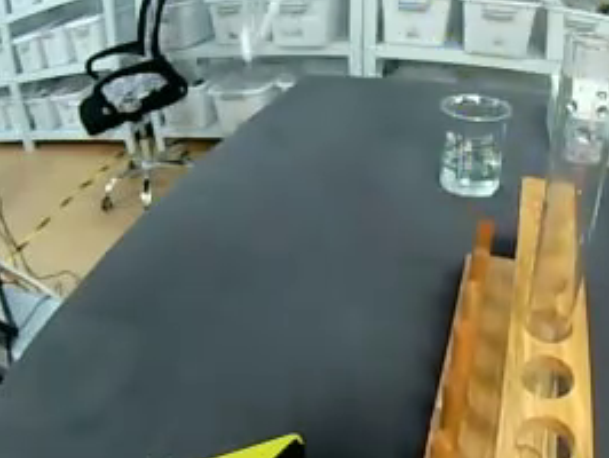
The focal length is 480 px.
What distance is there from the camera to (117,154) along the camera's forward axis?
2.67m

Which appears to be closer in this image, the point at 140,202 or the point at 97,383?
the point at 97,383

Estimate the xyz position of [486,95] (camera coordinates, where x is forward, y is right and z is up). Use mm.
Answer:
(677, 263, 208)

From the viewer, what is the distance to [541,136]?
0.54 m

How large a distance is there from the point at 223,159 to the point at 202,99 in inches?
73.99

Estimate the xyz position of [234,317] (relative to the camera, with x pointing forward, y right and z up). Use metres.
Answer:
(0.345, -0.052, -0.061)

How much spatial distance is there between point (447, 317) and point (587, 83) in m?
0.22

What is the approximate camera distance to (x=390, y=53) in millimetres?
1853

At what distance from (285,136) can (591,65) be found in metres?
0.50

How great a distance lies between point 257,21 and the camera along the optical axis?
1955 millimetres

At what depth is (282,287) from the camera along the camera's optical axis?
36.4 cm

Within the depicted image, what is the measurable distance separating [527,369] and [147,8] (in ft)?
7.25

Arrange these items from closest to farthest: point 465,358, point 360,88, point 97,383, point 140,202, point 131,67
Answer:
point 465,358
point 97,383
point 360,88
point 131,67
point 140,202

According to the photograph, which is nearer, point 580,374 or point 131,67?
point 580,374

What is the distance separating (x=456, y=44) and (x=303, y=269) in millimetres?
1687

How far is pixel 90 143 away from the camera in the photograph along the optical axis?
294.6 centimetres

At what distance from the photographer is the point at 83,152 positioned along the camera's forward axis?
2.83 meters

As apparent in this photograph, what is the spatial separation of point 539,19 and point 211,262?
1.74 metres

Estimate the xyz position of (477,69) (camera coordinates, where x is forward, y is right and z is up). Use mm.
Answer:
(1937, 708, 709)

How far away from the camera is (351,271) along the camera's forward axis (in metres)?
0.37

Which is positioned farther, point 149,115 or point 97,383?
point 149,115

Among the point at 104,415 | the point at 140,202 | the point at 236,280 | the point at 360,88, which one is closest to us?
the point at 104,415

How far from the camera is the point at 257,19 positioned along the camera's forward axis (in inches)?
76.60
